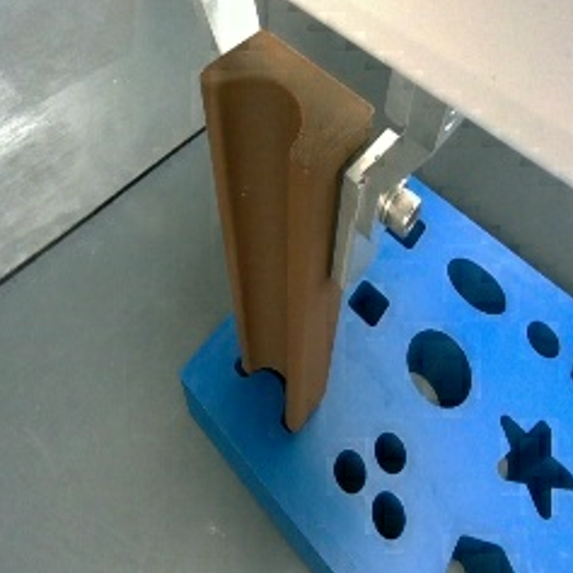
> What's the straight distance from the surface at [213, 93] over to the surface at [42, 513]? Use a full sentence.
A straight line from the surface at [213, 93] to the surface at [42, 513] would be 9.4 in long.
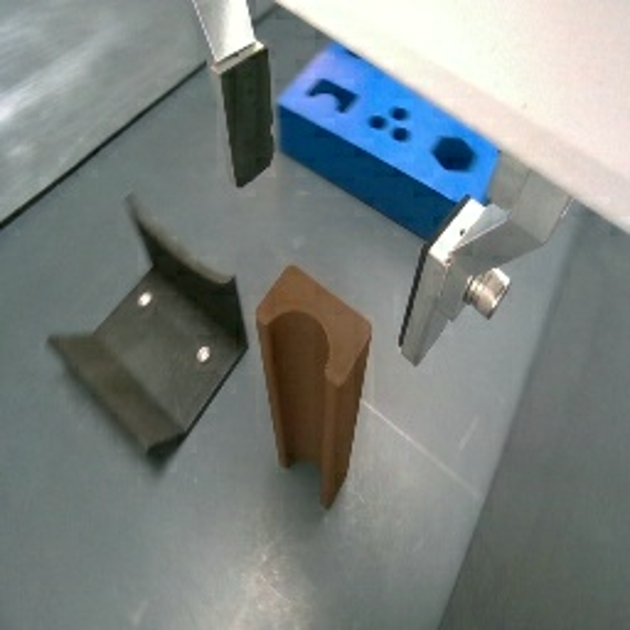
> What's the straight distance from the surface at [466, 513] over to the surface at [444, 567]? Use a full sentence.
A straight line from the surface at [466, 513] to the surface at [444, 567] would be 1.4 in long.
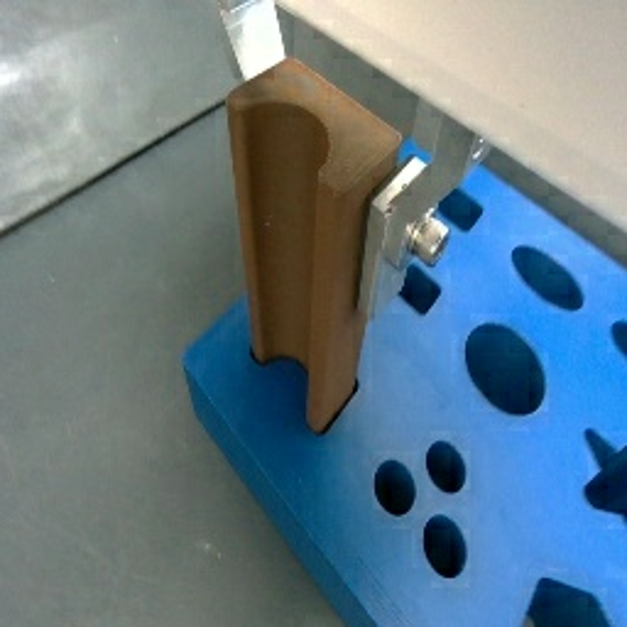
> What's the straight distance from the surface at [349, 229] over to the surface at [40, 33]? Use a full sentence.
A straight line from the surface at [349, 229] to the surface at [40, 33] would be 12.1 in long.
